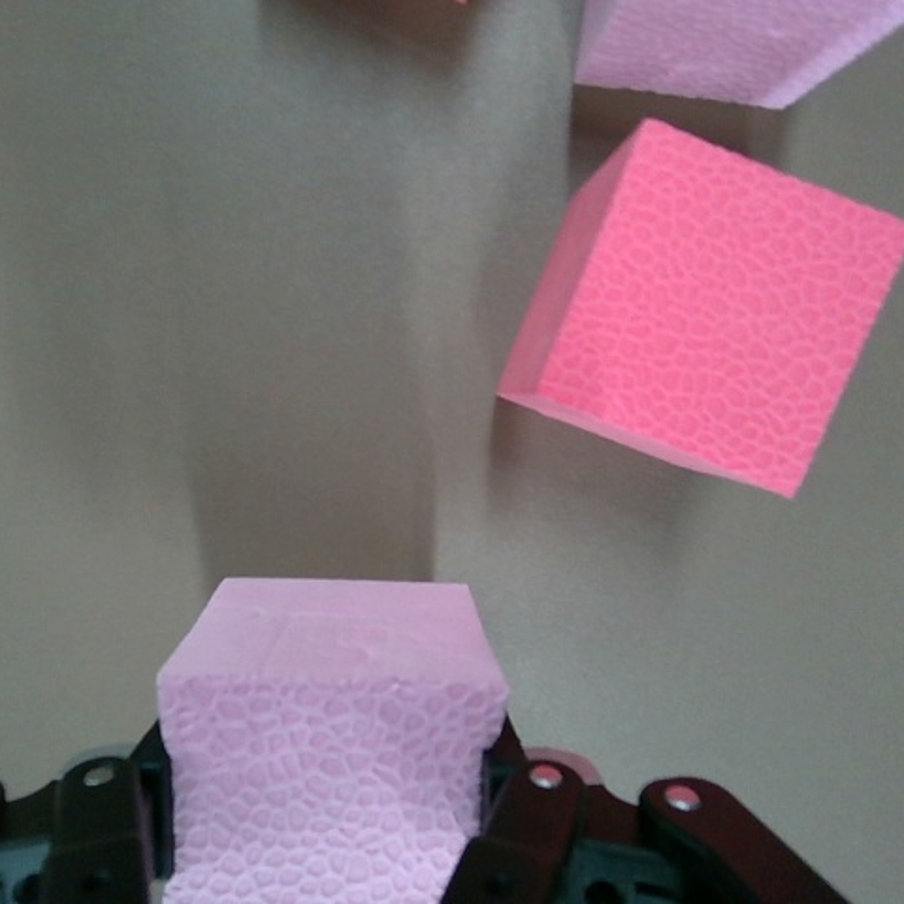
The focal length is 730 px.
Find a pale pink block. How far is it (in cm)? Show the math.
Location: (332, 710)
Endpoints: (164, 741), (492, 741)
Size in pixels = 492 - 164 = 328 px
Real size: about 5.6 cm
Depth = focal length * real size / size in pixels = 730 * 5.6 / 328 = 12.5 cm
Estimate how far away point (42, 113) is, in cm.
20.5
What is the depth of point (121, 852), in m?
0.089
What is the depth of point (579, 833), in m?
0.103
